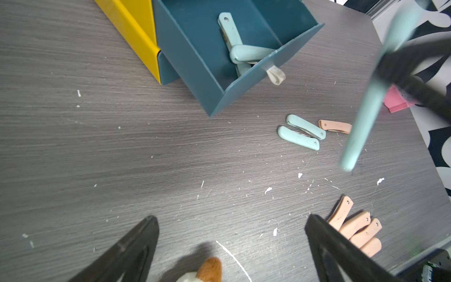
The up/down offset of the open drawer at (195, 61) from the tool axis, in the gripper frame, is eight centimetres up.
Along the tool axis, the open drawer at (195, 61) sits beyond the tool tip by nine centimetres.
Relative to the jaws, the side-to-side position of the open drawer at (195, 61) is three centimetres left.
